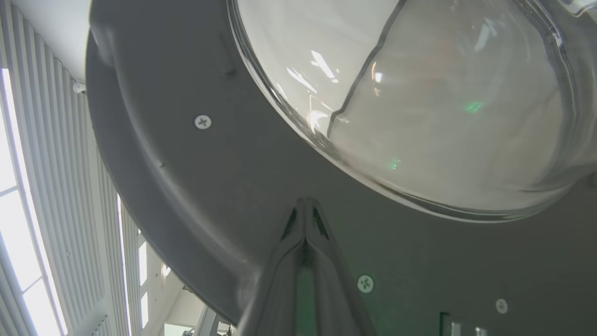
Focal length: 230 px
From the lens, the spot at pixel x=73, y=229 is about 1.77 m away.
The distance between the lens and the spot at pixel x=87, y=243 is 1.94 m.
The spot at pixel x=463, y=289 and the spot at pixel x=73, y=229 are 2.56 m apart.
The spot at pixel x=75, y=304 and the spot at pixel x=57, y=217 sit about 0.88 m from each other.
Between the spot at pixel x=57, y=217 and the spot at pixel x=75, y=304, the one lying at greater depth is the spot at pixel x=75, y=304.
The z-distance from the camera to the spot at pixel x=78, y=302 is 1.92 m.
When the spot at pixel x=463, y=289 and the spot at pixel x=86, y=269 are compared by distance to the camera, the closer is the spot at pixel x=463, y=289.
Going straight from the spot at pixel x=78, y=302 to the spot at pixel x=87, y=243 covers 0.54 m.
